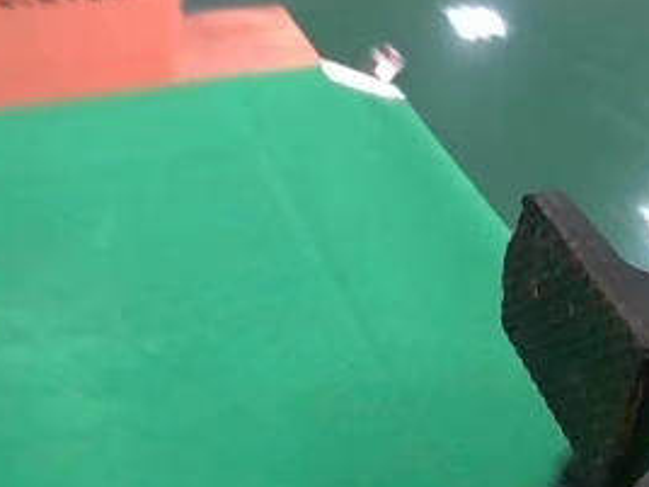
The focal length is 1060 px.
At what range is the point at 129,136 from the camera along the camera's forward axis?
893 mm

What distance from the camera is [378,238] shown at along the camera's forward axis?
0.828 meters

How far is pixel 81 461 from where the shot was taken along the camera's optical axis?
0.632 m

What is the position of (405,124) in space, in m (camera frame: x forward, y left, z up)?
(0.948, -0.066, 0.104)

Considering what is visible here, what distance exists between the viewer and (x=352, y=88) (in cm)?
98.6

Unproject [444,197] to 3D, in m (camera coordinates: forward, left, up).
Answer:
(0.877, -0.090, 0.038)

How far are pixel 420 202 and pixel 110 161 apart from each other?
0.253 meters

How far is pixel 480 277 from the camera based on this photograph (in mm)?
805

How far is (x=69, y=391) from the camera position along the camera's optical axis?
67.2 cm

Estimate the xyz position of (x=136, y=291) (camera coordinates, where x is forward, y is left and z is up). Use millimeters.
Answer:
(751, 135, -35)

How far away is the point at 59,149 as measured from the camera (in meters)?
0.870

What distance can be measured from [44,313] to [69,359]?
0.160 ft

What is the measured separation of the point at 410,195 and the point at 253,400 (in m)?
0.260

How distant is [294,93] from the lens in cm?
97.2

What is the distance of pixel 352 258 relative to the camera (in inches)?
31.81

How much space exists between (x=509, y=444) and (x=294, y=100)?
1.297 feet
